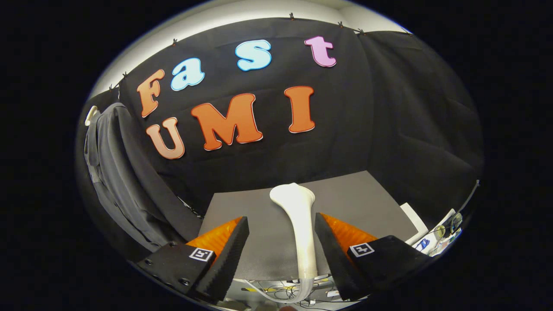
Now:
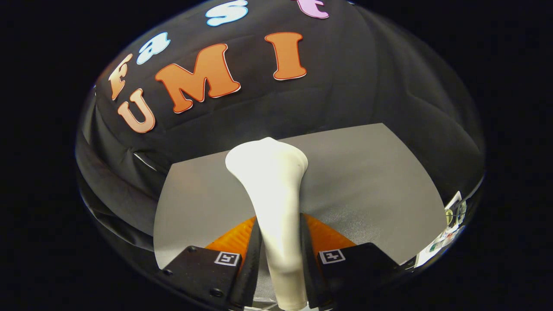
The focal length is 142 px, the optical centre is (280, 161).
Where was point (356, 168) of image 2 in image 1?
[342, 200]
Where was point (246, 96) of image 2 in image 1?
[266, 145]
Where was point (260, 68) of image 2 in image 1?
[279, 120]
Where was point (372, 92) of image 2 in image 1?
[368, 139]
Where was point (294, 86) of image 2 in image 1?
[305, 137]
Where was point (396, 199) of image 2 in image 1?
[365, 216]
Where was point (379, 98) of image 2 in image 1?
[375, 144]
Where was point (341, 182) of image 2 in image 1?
[332, 207]
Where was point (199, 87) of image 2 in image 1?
[229, 132]
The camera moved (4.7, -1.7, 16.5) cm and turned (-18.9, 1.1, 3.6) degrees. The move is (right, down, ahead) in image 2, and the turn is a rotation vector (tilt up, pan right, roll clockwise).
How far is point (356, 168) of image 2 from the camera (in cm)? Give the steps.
In image 1: (342, 200)
Lens distortion: too large to triangulate
Depth by eye ≈ 17.9 cm
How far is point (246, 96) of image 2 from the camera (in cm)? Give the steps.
In image 1: (266, 145)
Lens distortion: too large to triangulate
Depth by eye ≈ 59.3 cm
